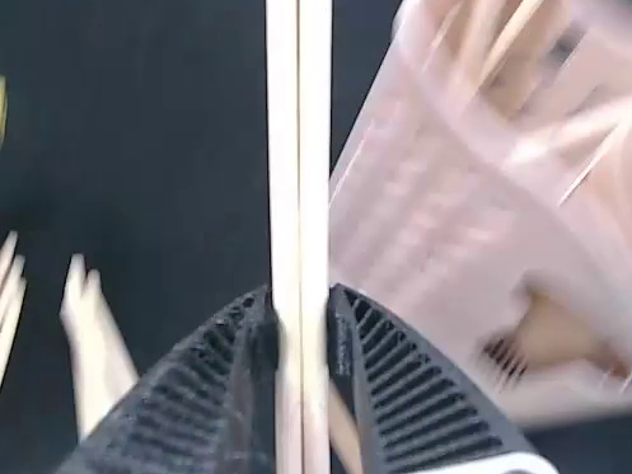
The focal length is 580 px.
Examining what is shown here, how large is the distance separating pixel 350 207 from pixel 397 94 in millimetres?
70

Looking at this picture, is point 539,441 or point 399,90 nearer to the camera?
point 399,90

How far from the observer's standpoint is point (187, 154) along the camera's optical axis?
0.29 metres

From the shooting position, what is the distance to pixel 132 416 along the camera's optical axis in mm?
92

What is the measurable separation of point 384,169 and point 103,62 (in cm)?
16.5

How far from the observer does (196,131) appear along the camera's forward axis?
293mm

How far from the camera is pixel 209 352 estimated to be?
107 millimetres

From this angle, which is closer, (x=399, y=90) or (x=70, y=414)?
(x=399, y=90)

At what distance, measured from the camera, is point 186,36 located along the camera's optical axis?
30.9cm

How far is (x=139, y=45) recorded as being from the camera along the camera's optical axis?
0.30 m

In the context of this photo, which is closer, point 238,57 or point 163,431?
point 163,431

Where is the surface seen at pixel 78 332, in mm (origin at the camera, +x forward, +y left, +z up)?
(253, 102, -41)

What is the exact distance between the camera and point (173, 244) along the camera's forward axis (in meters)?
0.27

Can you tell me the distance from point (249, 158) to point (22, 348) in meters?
0.13

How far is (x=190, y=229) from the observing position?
10.89 inches

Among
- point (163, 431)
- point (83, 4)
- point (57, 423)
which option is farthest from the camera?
point (83, 4)

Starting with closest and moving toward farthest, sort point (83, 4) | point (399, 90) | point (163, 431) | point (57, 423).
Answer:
1. point (163, 431)
2. point (399, 90)
3. point (57, 423)
4. point (83, 4)

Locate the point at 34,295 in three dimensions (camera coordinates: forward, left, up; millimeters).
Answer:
(255, 121, -25)

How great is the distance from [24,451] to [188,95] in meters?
0.18

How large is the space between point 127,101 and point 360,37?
0.14 meters

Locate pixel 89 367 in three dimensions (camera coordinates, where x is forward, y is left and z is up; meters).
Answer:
(0.249, 0.095, -0.055)

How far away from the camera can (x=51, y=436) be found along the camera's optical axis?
239 mm

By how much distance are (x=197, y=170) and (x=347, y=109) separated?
0.295ft
